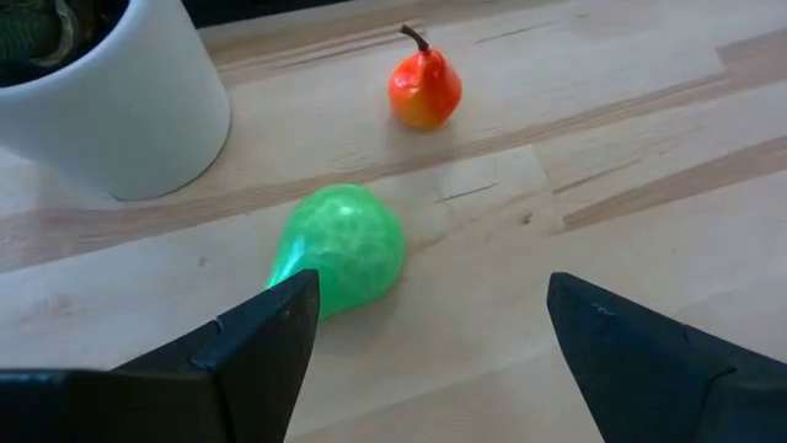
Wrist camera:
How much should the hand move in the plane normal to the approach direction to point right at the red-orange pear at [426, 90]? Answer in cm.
right 0.2 centimeters; up 5.2 centimeters
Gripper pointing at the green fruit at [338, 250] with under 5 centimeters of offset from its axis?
yes
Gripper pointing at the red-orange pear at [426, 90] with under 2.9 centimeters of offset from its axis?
no
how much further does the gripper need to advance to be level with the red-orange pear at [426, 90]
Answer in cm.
~7.1 centimeters
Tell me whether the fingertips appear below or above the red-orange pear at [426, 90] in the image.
below
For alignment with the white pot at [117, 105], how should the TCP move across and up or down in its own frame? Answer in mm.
left 91 millimeters; up 49 millimeters
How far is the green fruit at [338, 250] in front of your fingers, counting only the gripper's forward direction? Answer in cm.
~3.8 centimeters
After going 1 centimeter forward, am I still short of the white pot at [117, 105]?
yes
